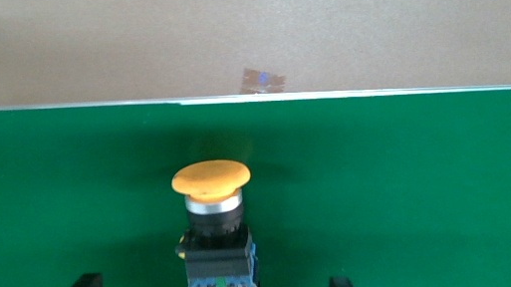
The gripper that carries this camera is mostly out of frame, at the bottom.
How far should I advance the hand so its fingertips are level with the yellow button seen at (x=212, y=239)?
16 millimeters
